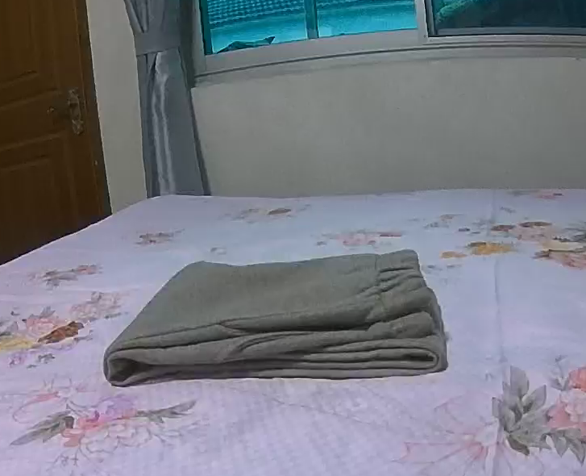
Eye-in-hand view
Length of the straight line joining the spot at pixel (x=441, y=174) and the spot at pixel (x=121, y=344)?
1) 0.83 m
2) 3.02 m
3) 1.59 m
3) 1.59 m
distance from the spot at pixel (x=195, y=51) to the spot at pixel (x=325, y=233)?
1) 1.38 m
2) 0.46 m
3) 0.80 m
1) 1.38 m
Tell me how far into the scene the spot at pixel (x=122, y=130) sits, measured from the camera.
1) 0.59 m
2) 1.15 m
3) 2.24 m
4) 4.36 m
3) 2.24 m
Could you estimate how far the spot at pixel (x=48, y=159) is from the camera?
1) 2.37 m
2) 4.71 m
1) 2.37 m
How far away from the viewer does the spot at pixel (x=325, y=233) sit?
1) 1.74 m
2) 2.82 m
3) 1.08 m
3) 1.08 m
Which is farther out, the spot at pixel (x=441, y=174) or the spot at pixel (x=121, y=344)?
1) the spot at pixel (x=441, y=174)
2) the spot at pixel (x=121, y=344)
1) the spot at pixel (x=441, y=174)
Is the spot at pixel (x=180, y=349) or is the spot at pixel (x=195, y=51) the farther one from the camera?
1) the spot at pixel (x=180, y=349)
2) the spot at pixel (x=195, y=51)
2) the spot at pixel (x=195, y=51)
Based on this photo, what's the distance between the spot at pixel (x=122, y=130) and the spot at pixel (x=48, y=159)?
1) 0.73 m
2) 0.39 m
2) 0.39 m
